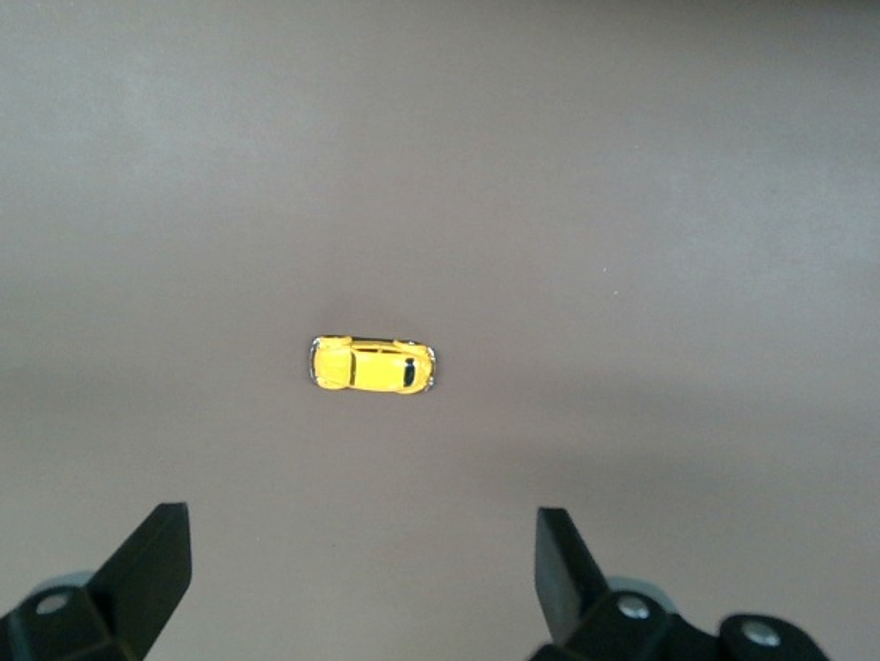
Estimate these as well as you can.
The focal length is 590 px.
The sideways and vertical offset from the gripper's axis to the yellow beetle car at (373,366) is 0.6 inches left and 1.3 inches down.
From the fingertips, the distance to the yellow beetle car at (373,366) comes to 13.5 inches.
